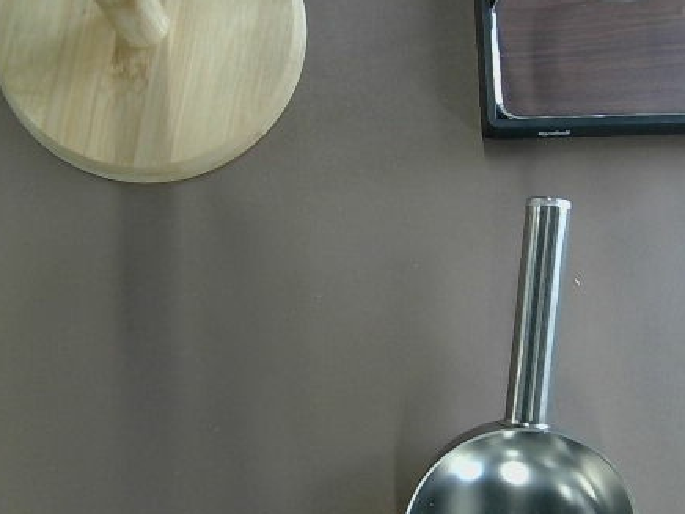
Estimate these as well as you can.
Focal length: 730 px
Question: Depth of pixel (604, 74) from the viewer?
(A) 357 millimetres
(B) 661 millimetres
(C) 1223 millimetres
(D) 2262 millimetres
Answer: (A)

Question: depth from camera for pixel (674, 365)
(A) 734 millimetres
(B) 336 millimetres
(C) 1604 millimetres
Answer: (B)

Question: Camera distance of pixel (151, 135)?
(A) 514 millimetres
(B) 350 millimetres
Answer: (B)

Question: What depth would a depth sensor at the camera report for pixel (168, 459)?
(A) 185 millimetres
(B) 334 millimetres
(C) 1081 millimetres
(D) 600 millimetres
Answer: (B)

Question: I need to know if pixel (635, 170) is closer than 860 millimetres to the camera.
(A) No
(B) Yes
Answer: (B)

